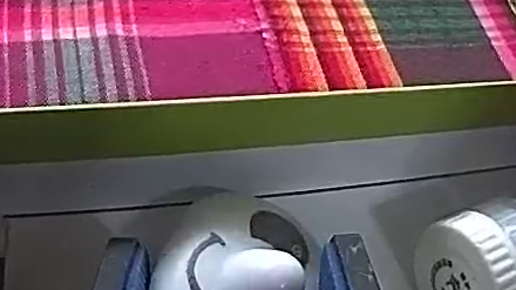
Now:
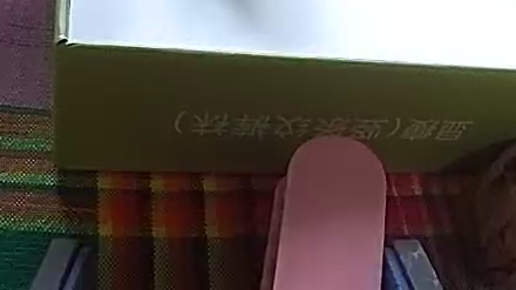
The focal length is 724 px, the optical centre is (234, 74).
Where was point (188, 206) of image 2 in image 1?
out of view
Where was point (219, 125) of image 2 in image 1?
out of view
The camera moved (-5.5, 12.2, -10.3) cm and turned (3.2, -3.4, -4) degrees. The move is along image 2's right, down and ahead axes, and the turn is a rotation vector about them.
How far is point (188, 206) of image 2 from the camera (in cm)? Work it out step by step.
In image 1: out of view, so can't triangulate
Depth by eye ~ 13.9 cm
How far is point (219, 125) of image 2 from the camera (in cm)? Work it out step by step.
In image 1: out of view, so can't triangulate
Depth by eye ~ 13.0 cm
